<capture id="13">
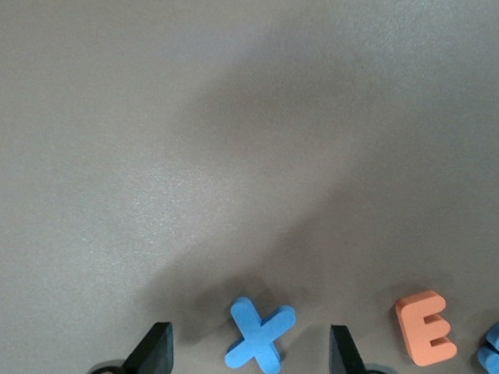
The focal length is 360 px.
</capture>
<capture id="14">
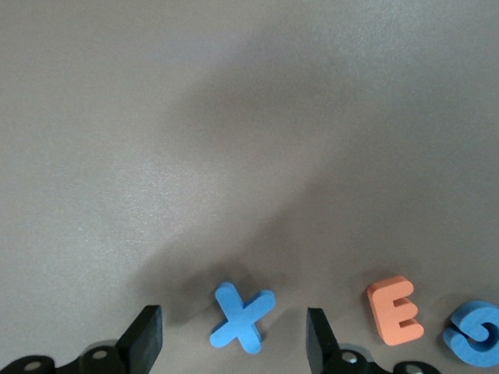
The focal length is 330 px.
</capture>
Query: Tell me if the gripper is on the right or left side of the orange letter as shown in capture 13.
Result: left
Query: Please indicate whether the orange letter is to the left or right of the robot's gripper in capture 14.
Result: right
